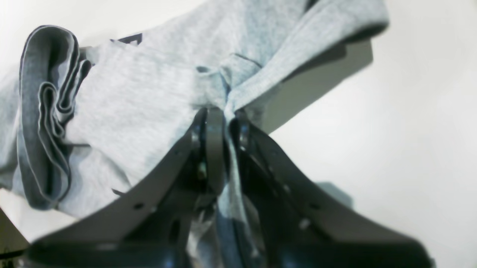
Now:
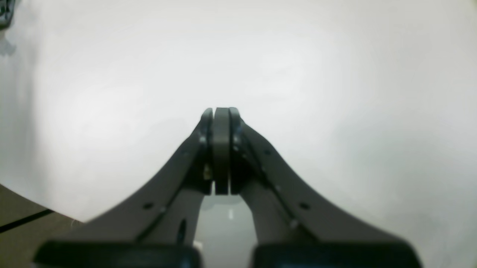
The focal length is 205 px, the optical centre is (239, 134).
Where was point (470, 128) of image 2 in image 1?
[417, 213]
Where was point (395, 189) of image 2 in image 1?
out of view
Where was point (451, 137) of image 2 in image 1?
[388, 223]
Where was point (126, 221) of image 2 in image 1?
on the gripper
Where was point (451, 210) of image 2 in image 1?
out of view
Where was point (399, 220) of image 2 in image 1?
out of view
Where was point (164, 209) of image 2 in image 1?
on the gripper
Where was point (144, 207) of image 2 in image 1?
on the gripper
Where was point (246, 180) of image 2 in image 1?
on the gripper
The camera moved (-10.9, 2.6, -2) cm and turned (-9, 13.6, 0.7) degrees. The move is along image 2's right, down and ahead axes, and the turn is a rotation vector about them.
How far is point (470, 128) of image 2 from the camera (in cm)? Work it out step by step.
Same point in image 1: (417, 213)
Lens distortion: too large to triangulate
Depth ≈ 15.1 cm
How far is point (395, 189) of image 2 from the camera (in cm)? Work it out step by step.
Same point in image 1: out of view, so can't triangulate
Depth ≈ 16.4 cm
